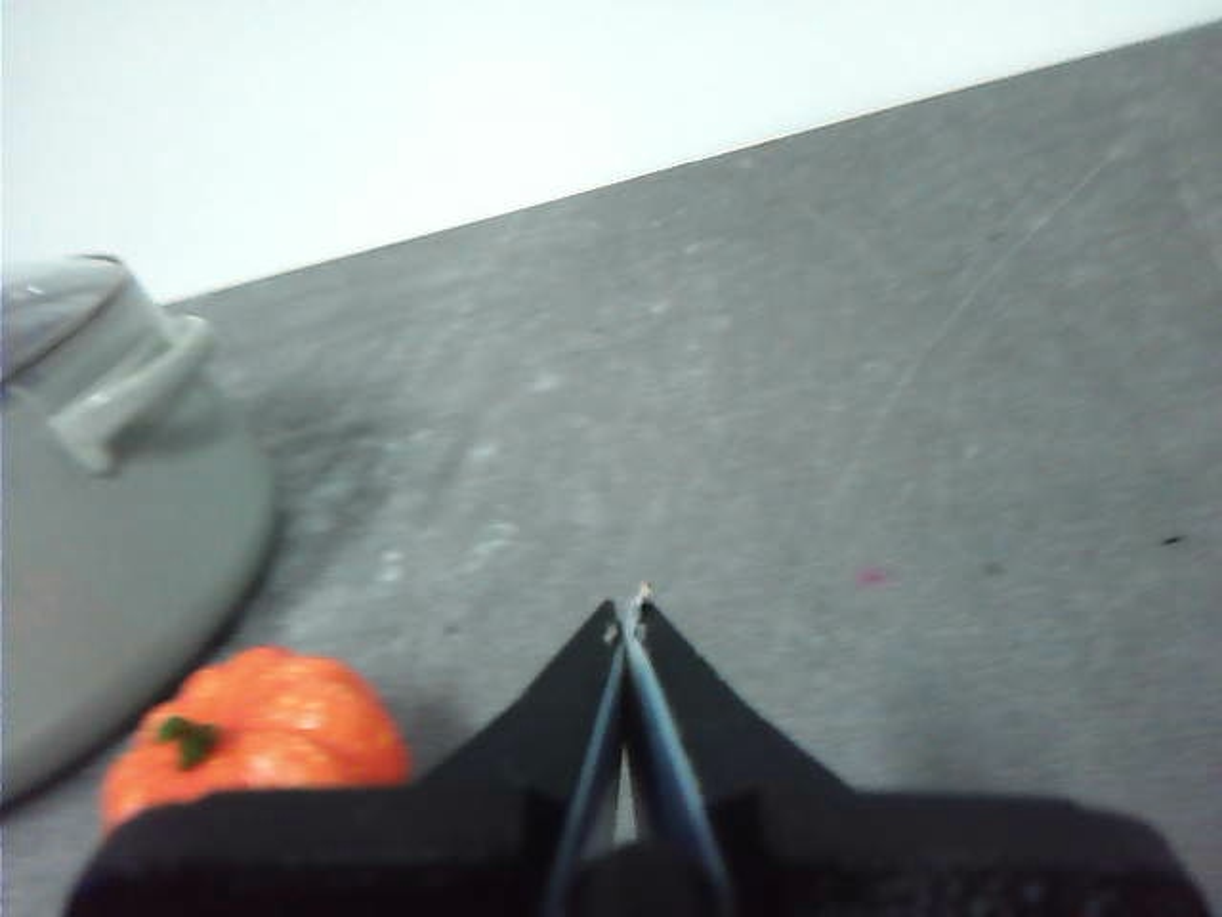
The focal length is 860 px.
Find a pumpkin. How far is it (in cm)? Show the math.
Location: (254, 742)
Endpoints: (127, 749), (384, 705)
Apparent span = √((384 - 127)² + (749 - 705)²) = 261 px
Real span ≈ 7.3 cm
Distance from the camera = focal length · real span / apparent span = 860 · 7.3 / 261 = 24.1 cm
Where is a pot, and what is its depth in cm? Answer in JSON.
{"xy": [105, 518], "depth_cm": 30.5}
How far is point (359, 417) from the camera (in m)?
0.510
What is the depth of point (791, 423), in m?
0.372
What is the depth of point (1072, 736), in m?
0.222
